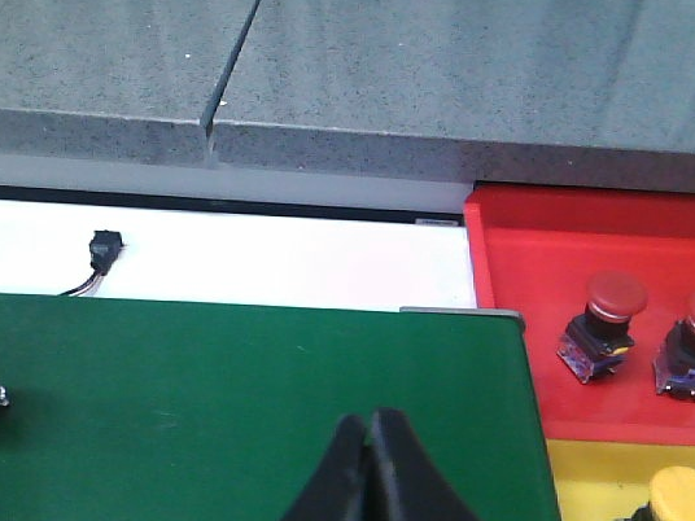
### From which side should air be blown at the red tray seen at 628,380 to move it away from the photo's middle, right or left? Answer in JSON.
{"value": "left"}

### If you pull the yellow tray seen at 589,509 toward the centre of the photo, on which side of it are you, left or right? Answer in JSON.
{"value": "left"}

